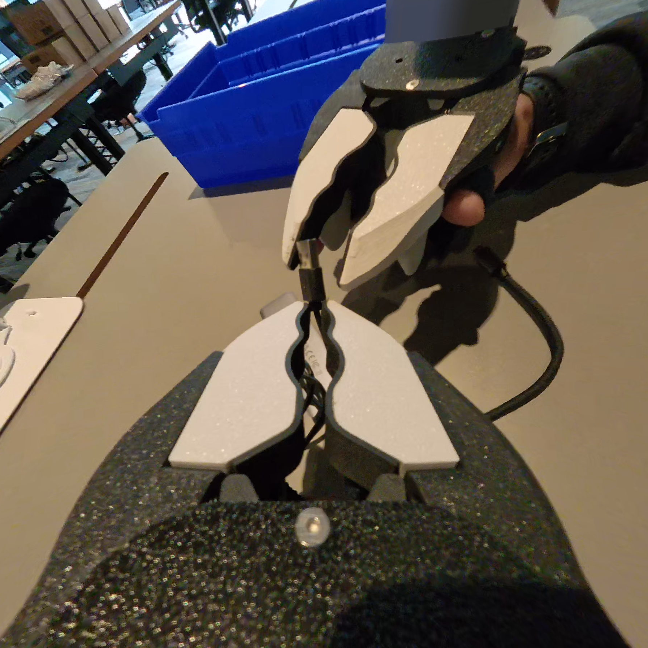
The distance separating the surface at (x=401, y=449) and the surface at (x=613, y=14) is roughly 124.4in.
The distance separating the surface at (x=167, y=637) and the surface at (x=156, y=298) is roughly 12.8in.
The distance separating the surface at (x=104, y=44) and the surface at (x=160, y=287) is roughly 106.8in.
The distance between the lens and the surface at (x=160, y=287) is 12.5in.
